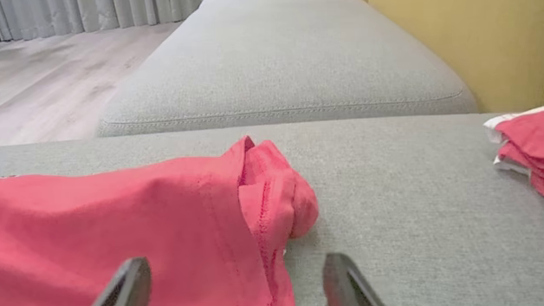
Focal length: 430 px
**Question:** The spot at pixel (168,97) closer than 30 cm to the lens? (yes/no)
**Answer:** no

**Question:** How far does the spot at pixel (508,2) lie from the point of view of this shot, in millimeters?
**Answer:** It's about 603 mm away.

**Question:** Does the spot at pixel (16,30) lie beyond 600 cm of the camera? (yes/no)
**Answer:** no

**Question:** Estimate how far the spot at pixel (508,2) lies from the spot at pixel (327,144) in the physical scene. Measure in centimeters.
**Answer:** Just about 39.2 cm.

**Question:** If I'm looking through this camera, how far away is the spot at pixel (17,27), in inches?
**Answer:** I'd estimate 142.3 in.

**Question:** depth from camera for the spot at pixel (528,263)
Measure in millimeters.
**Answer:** Somewhere near 214 mm.

